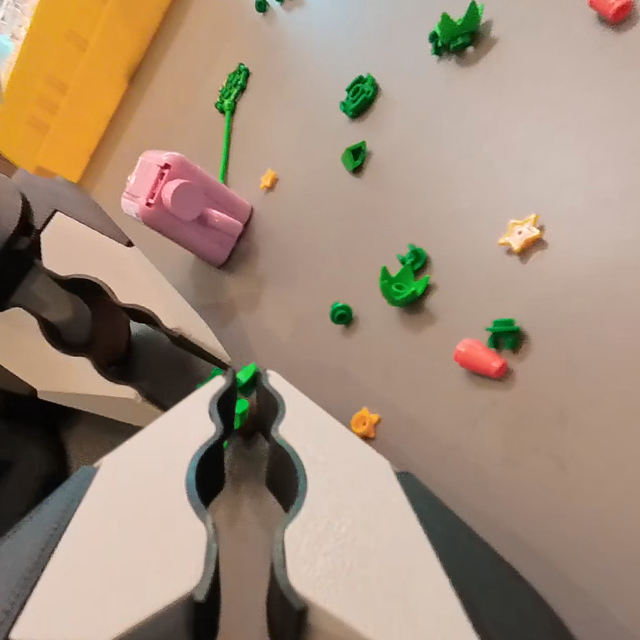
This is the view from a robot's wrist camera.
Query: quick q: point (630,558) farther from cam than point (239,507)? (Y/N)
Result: N.
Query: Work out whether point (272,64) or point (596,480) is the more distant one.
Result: point (272,64)
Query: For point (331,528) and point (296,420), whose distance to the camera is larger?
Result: point (296,420)
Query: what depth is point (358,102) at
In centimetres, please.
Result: 21.8
